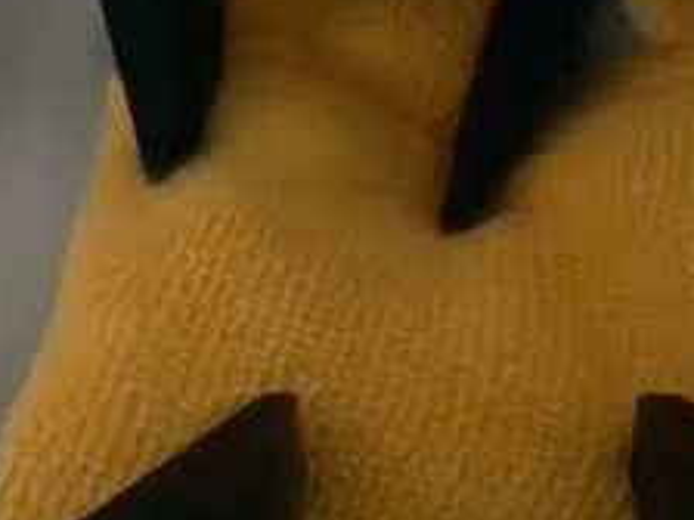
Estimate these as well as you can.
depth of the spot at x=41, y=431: 0.118 m.
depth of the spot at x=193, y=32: 0.134 m.
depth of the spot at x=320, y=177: 0.133 m.
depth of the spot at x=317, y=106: 0.140 m.
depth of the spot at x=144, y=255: 0.128 m.
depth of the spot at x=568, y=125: 0.131 m.
